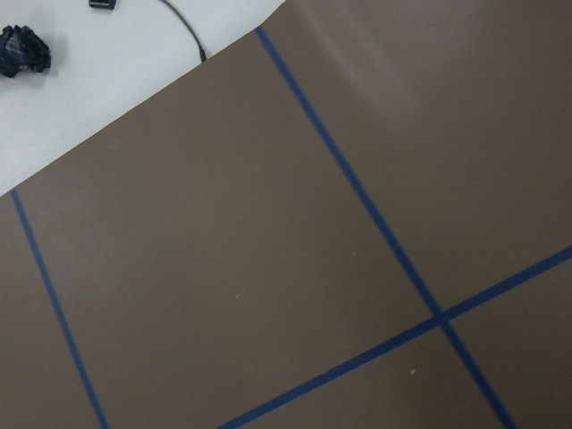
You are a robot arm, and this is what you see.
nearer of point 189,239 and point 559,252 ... point 559,252
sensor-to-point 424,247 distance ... 16.1 in
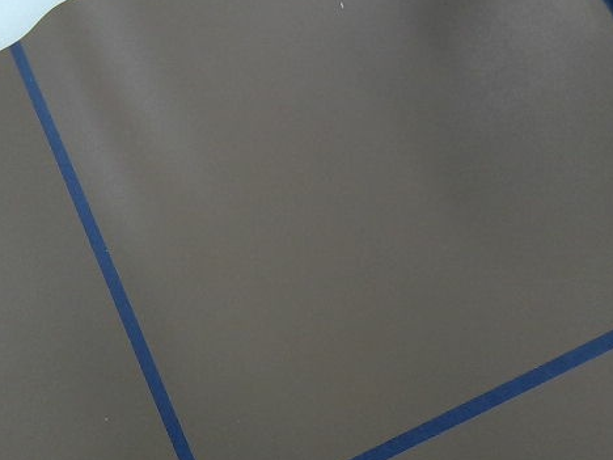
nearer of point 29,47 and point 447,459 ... point 447,459
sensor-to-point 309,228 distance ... 16.7 in
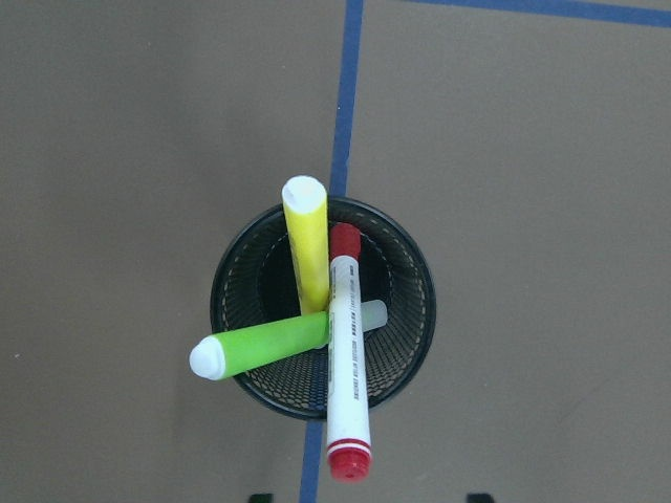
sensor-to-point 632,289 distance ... 11.5 in
